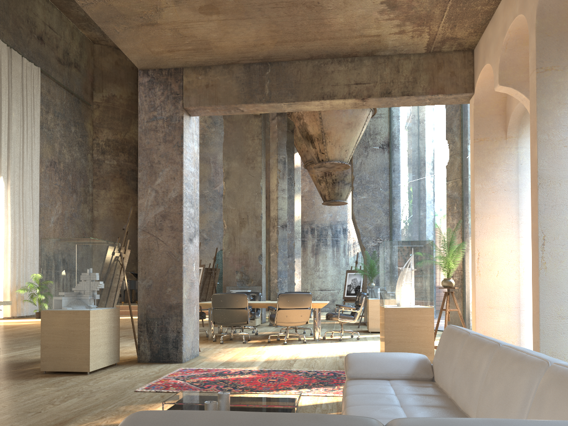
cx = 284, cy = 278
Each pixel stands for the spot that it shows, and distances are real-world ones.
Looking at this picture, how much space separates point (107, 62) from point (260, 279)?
14.3 m

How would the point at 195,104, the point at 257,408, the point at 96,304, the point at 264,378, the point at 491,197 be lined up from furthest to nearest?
1. the point at 96,304
2. the point at 195,104
3. the point at 491,197
4. the point at 264,378
5. the point at 257,408

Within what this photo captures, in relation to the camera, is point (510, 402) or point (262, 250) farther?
point (262, 250)

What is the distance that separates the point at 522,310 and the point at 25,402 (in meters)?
24.8

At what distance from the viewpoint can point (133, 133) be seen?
22129 mm

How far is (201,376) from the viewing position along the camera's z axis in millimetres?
5265

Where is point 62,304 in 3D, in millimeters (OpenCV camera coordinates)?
(-11834, 1386, 26097)

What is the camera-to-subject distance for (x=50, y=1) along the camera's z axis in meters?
18.0

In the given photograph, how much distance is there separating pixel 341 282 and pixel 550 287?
15620 millimetres

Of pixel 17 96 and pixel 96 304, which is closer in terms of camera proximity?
pixel 17 96

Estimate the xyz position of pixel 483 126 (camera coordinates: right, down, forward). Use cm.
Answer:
(243, -186, 595)

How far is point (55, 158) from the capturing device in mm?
18255

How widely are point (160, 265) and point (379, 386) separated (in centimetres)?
414

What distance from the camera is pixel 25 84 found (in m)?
16.3

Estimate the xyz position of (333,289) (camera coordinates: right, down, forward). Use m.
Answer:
(1.97, 0.41, 19.52)

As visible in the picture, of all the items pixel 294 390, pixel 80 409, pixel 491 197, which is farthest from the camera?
pixel 491 197

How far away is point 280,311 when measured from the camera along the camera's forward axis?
825 cm

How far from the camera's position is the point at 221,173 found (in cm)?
2065

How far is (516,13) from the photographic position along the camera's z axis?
14.7ft

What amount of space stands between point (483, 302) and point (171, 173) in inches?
168

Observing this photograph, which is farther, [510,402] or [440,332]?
[440,332]

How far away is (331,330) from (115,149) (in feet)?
49.3

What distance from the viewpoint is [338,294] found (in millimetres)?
19570
